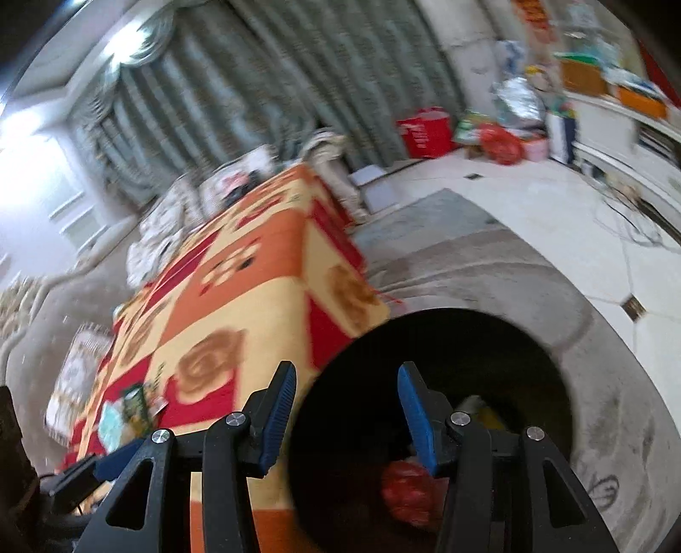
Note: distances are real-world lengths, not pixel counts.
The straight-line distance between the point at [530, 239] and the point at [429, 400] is 102 cm.
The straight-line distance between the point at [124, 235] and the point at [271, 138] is 146 cm.
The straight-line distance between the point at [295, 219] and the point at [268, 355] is 33 cm.
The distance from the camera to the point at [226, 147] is 153 cm.
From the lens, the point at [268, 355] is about 24 cm away.
